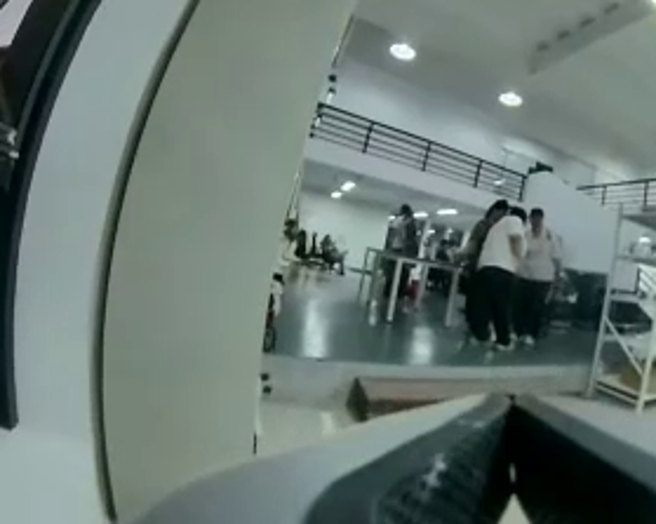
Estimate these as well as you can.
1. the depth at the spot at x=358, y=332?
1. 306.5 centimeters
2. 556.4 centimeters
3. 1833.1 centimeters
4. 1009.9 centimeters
1.
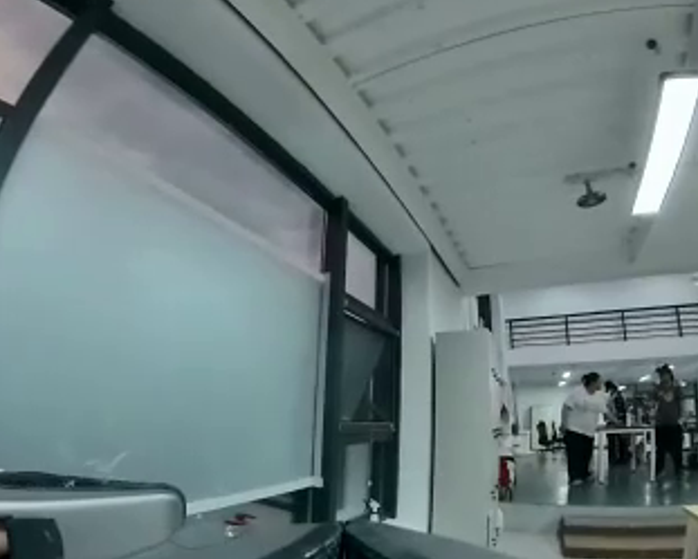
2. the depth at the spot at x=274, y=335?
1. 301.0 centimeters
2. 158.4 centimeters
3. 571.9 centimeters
2.
